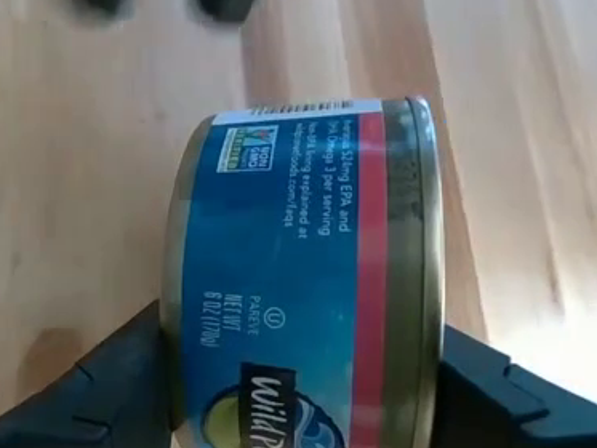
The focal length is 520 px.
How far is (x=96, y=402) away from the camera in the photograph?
0.061 m

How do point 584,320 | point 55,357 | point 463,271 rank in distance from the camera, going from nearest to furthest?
1. point 55,357
2. point 463,271
3. point 584,320

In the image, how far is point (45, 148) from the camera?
14.4 cm

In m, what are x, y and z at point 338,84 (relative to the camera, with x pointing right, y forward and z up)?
(0.014, 0.199, 0.052)

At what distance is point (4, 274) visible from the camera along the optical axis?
5.15 inches

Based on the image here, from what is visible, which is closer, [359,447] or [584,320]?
[359,447]

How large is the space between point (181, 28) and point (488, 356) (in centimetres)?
14.4

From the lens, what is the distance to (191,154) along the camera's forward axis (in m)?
0.094

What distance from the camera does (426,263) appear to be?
8.0 cm

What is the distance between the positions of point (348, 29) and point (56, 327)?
0.153 meters

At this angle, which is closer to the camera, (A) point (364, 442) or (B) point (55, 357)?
(A) point (364, 442)

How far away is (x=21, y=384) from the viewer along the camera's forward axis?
12.7cm

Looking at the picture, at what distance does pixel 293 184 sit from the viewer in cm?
8.5

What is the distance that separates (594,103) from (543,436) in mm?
250

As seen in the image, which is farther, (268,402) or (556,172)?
(556,172)

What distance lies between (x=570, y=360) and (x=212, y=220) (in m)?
0.189

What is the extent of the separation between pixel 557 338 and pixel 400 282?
0.552 ft

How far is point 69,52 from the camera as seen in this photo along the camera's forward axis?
154 mm

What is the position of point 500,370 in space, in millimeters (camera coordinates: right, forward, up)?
(28, 77, -21)

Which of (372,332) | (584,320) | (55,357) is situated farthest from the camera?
(584,320)

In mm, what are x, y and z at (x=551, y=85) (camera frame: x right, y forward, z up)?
(116, 256, 64)

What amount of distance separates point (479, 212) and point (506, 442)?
0.161 m

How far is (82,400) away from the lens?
61 millimetres
